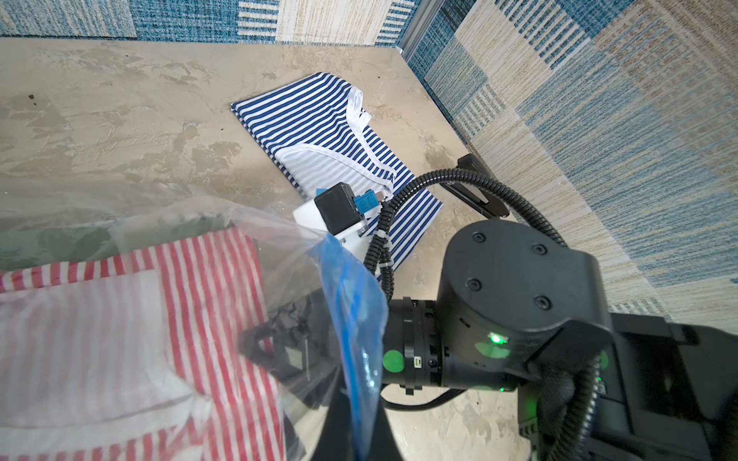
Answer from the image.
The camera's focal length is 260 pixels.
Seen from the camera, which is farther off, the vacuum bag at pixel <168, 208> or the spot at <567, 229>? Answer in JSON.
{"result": "spot at <567, 229>"}
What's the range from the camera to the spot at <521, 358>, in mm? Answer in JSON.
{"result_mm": 131}
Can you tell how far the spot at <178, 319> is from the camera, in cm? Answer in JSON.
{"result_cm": 20.5}
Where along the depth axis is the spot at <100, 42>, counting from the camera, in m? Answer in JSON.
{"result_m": 0.319}
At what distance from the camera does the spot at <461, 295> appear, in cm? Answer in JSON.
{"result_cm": 12.1}
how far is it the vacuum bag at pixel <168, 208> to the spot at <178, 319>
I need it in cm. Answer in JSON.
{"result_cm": 12.5}
